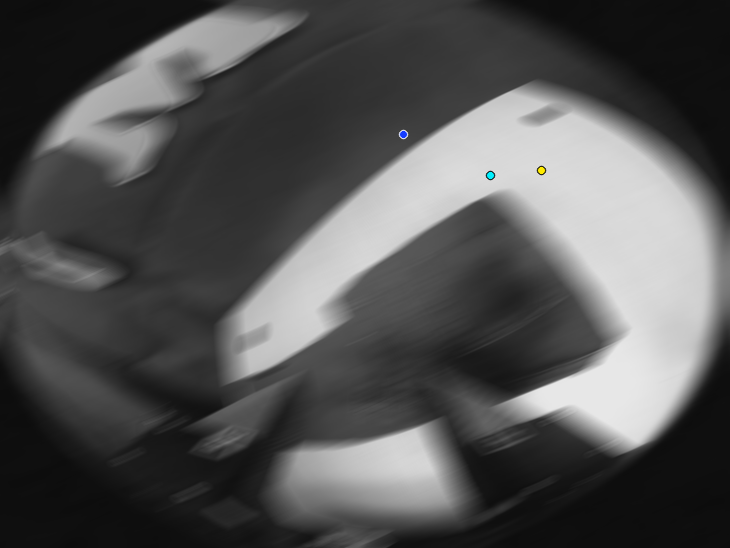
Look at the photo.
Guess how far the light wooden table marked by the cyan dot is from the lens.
32.4 cm.
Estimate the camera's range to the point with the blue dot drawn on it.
38.7 cm.
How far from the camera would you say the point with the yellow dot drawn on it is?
27.0 cm.
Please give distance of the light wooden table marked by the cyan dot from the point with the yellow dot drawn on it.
9.0 cm.
